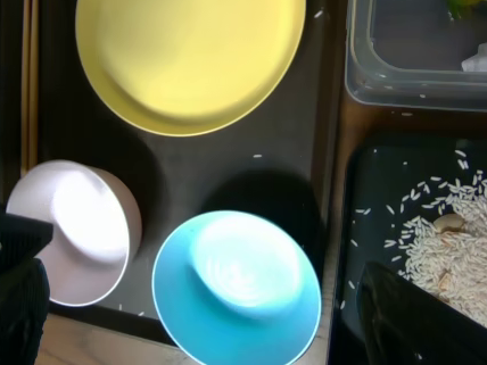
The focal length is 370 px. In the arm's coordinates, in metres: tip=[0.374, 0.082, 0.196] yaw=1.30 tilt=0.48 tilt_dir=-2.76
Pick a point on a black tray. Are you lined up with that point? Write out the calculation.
Black tray: at (381, 179)
Spot straight below the gripper: (276, 191)
Offset right in the picture ≈ 0.074 m
Offset up in the picture ≈ 0.012 m
Picture right, in the arm's axes = (cos(yaw), sin(yaw)) = (cos(1.30), sin(1.30)) = (0.267, 0.964)
Picture up, in the arm's axes = (-sin(yaw), cos(yaw)) = (-0.964, 0.267)
Move = offset right × picture right + offset up × picture up = 0.074 × (0.267, 0.964) + 0.012 × (-0.964, 0.267) = (0.008, 0.075) m
New position = tip + move = (0.374, 0.082) + (0.008, 0.075) = (0.382, 0.157) m
Distance to move = √(0.008² + 0.075²) = 0.075 m
Lined up (within 0.02 m)? 0.075 ≥ 0.02, so no
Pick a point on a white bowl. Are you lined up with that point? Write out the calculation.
White bowl: at (68, 195)
Spot straight below the gripper: (276, 191)
Offset right in the picture ≈ -0.184 m
Offset up in the picture ≈ -0.012 m
Picture right, in the arm's axes = (cos(yaw), sin(yaw)) = (cos(1.30), sin(1.30)) = (0.267, 0.964)
Picture up, in the arm's axes = (-sin(yaw), cos(yaw)) = (-0.964, 0.267)
Move = offset right × picture right + offset up × picture up = -0.184 × (0.267, 0.964) + (-0.012) × (-0.964, 0.267) = (-0.038, -0.181) m
New position = tip + move = (0.374, 0.082) + (-0.038, -0.181) = (0.336, -0.099) m
Distance to move = √((-0.038)² + (-0.181)²) = 0.185 m
Lined up (within 0.02 m)? 0.185 ≥ 0.02, so no
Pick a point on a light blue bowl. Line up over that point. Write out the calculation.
Light blue bowl: at (222, 337)
Spot straight below the gripper: (276, 191)
Offset right in the picture ≈ -0.037 m
Offset up in the picture ≈ -0.115 m
Picture right, in the arm's axes = (cos(yaw), sin(yaw)) = (cos(1.30), sin(1.30)) = (0.267, 0.964)
Picture up, in the arm's axes = (-sin(yaw), cos(yaw)) = (-0.964, 0.267)
Move = offset right × picture right + offset up × picture up = -0.037 × (0.267, 0.964) + (-0.115) × (-0.964, 0.267) = (0.101, -0.066) m
New position = tip + move = (0.374, 0.082) + (0.101, -0.066) = (0.475, 0.016) m
Distance to move = √(0.101² + (-0.066)²) = 0.121 m
Already lined up (within 0.02 m)? 0.121 ≥ 0.02, so no
